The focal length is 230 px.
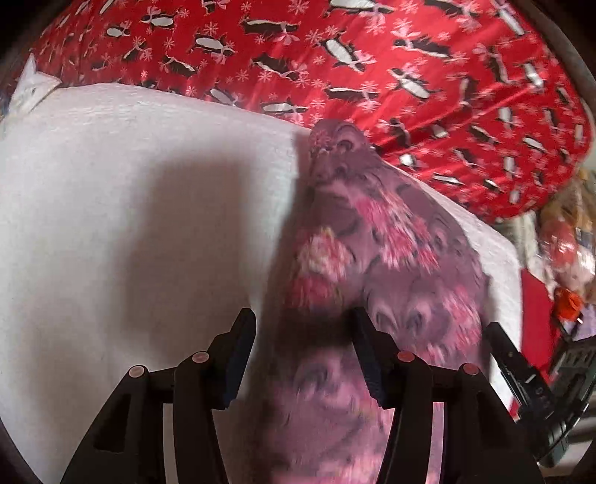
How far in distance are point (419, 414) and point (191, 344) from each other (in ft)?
0.43

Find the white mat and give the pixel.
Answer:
[130,231]

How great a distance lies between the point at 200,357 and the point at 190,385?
14mm

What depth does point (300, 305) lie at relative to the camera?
4.67 inches

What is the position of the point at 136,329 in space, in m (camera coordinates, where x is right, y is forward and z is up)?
(-0.107, 0.116, -0.051)

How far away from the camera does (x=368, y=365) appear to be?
8.4cm

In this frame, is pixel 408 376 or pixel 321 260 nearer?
pixel 408 376

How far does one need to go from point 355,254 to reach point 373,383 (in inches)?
2.99

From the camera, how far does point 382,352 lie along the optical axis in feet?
0.26

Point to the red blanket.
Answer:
(373, 56)

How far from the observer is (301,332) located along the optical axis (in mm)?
113

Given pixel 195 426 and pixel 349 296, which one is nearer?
pixel 195 426

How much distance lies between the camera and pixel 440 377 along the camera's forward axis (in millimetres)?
62

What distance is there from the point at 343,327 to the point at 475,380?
0.07 meters

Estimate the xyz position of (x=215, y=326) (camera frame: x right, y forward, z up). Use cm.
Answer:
(-5.5, 13.7, -4.8)

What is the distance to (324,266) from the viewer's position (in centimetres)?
12.6

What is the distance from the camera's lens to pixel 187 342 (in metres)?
0.13

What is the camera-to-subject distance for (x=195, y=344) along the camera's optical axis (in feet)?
0.42

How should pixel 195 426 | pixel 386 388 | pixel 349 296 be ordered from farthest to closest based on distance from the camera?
1. pixel 349 296
2. pixel 386 388
3. pixel 195 426
